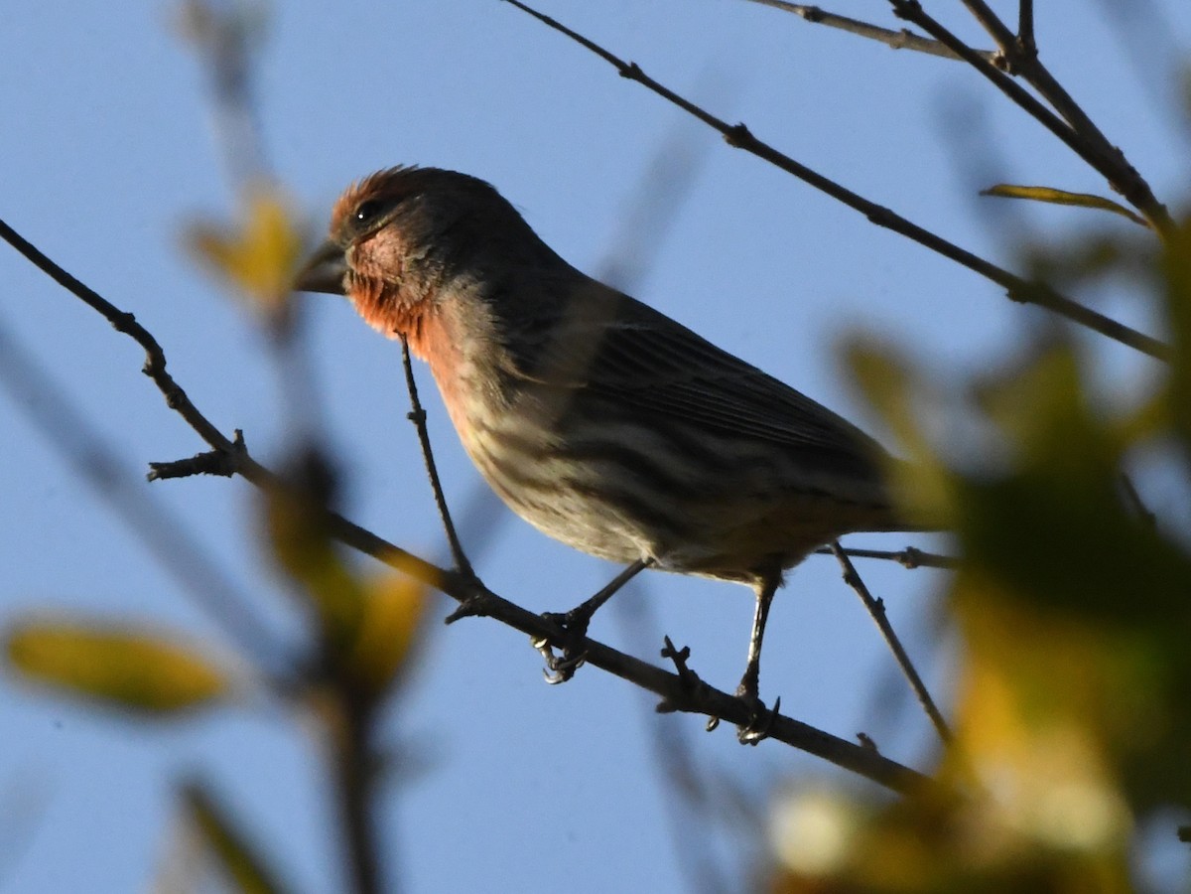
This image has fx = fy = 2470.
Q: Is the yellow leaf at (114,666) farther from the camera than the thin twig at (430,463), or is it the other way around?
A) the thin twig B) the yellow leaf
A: A)
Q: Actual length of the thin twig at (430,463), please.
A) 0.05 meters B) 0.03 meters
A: A)
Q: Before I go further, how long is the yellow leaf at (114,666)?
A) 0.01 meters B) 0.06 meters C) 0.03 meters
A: C)
